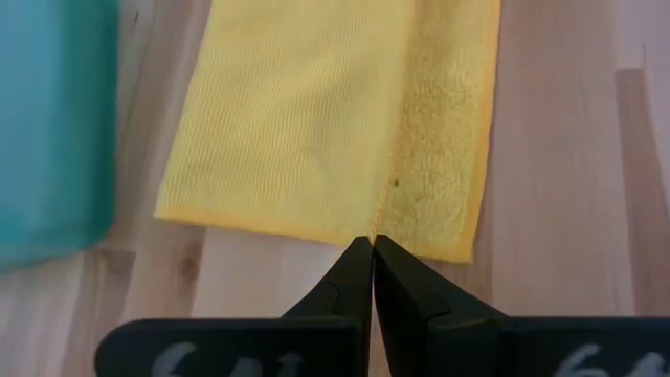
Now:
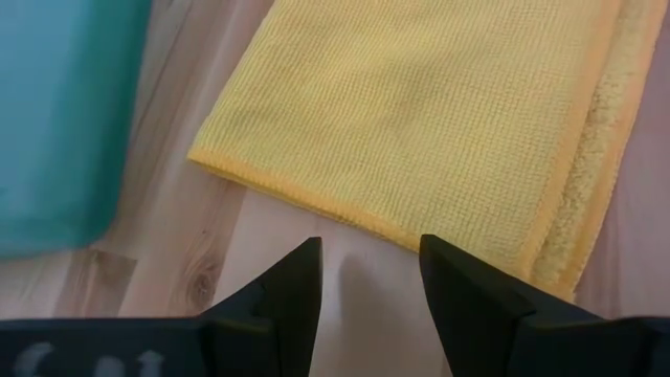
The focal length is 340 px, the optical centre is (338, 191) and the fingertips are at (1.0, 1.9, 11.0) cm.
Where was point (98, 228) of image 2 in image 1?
[101, 231]
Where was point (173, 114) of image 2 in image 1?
[148, 130]
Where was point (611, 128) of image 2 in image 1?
[477, 112]
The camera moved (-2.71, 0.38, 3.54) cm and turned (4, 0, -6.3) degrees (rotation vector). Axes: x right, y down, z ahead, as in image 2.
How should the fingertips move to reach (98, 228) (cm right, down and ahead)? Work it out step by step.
Same point in image 1: (101, 231)
Lens distortion: small
Corrected for the turn = (101, 231) rotated by (-4, 0, 6.3) degrees = (95, 229)
Shift in x = 95 - 98 = -3 px, too small to triangulate
Estimated depth ≈ 15.5 cm
Right of the camera = (x - centre x) · depth / focal length = (98 - 338) · 15.5 / 340 = -10.9 cm
Down from the camera = (y - centre y) · depth / focal length = (228 - 191) · 15.5 / 340 = 1.7 cm
Offset = (right, down, depth) - fingertips = (-10.9, 1.7, 15.5) - (1.0, 1.9, 11.0) = (-11.9, -0.2, 4.5) cm
Between the fingers? no
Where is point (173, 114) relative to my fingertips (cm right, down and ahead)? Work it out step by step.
Same point in image 1: (148, 130)
Lens distortion: small
Corrected for the turn = (148, 130) rotated by (-4, 0, 6.3) degrees = (157, 134)
Shift in y = 134 - 114 = 20 px
Pixels from centre = 134 - 191 = -57 px
Depth = (focal length · move down - pixels from centre · move ahead) / shift = (340 · 0.38 - (-57) · 3.54) / 20 = (129.2 - (-201.78)) / 20 = 330.98 / 20 = 16.5 cm
Right of the camera = (x - centre x) · depth / focal length = (173 - 338) · 16.5 / 340 = -8.0 cm
Down from the camera = (y - centre y) · depth / focal length = (114 - 191) · 16.5 / 340 = -3.7 cm
Offset = (right, down, depth) - fingertips = (-8.0, -3.7, 16.5) - (1.0, 1.9, 11.0) = (-9.0, -5.6, 5.5) cm
Between the fingers? no
